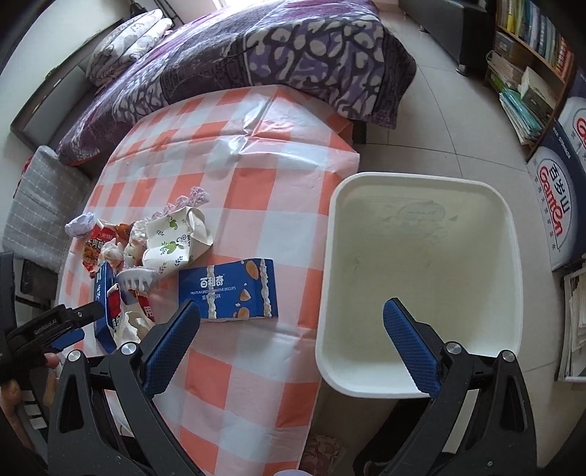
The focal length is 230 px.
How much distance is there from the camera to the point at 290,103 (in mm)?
307

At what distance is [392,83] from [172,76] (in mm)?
511

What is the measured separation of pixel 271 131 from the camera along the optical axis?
0.909ft

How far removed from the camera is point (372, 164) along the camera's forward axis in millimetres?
519

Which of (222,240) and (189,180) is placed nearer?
(222,240)

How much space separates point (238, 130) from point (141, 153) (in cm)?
21.9

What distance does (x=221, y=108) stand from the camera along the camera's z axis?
0.313 m

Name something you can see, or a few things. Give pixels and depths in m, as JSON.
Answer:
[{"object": "flattened blue biscuit box", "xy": [227, 289], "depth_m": 0.194}, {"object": "checked tablecloth", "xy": [256, 204], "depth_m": 0.238}, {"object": "white bin", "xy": [421, 278], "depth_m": 0.364}]

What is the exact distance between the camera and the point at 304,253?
209mm

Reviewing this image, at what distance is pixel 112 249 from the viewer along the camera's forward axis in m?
0.233

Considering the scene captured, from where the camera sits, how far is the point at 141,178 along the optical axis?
31.0cm

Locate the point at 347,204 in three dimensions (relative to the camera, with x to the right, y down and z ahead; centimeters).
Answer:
(6.3, -4.0, 25.3)

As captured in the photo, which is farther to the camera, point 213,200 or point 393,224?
point 393,224

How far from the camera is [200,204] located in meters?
0.256

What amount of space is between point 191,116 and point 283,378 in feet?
1.332

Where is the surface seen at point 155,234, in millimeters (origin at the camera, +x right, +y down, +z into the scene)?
(-155, -5, 222)

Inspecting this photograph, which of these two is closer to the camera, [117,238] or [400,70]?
[117,238]

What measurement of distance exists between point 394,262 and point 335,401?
11.80 inches
